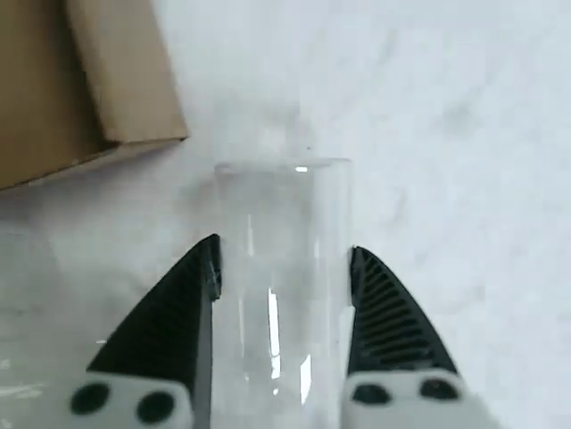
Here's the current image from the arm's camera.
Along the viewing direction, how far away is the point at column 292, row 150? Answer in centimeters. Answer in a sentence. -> It's 14.2 cm away.
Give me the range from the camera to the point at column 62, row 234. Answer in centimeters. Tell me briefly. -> Around 15.3 cm.
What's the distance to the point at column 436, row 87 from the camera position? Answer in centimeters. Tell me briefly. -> Looks like 13.5 cm.
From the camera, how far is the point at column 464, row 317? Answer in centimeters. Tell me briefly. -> Roughly 15.3 cm.
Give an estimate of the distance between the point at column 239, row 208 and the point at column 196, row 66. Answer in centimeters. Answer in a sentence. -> It comes to 5.1 cm.
